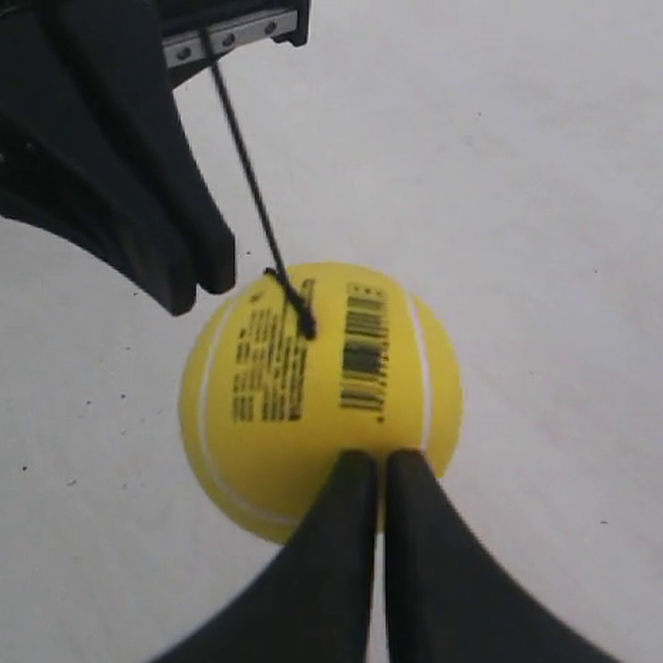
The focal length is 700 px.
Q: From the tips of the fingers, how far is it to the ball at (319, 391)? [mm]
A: 22
